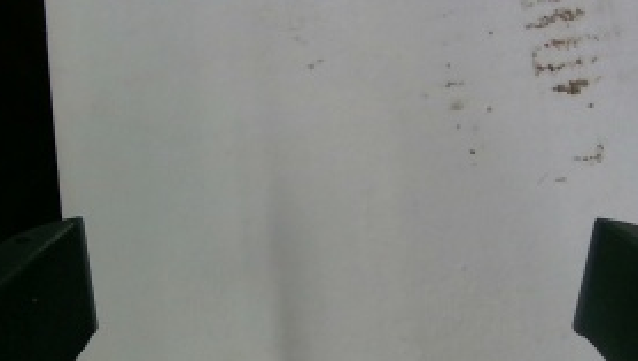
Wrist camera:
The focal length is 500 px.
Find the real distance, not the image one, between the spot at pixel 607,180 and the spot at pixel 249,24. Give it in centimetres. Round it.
Approx. 18 centimetres
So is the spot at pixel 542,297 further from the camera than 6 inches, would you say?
Yes
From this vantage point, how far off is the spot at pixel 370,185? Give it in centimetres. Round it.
Approx. 23 centimetres
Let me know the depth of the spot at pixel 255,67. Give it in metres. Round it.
Approx. 0.23 metres
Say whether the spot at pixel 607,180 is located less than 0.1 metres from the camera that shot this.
No
